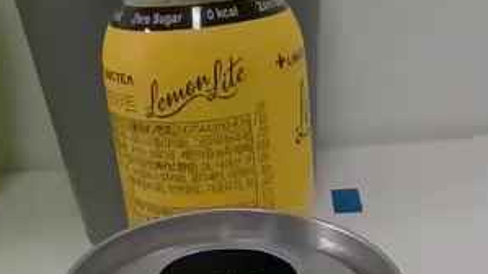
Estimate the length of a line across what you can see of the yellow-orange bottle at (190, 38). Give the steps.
True size ~ 5.7 cm
Edges: (104, 44), (298, 31)
Apparent size = sqrt((298 - 104)**2 + (44 - 31)**2) = 194 px
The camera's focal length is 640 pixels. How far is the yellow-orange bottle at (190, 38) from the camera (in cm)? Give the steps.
Distance from the camera = focal length * true size / apparent size = 640 * 5.7 / 194 = 18.8 cm
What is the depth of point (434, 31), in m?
0.509
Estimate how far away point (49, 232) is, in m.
0.434
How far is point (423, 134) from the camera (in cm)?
54.1
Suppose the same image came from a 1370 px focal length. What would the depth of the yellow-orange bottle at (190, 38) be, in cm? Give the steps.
Distance from the camera = focal length * true size / apparent size = 1370 * 5.7 / 194 = 40.3 cm
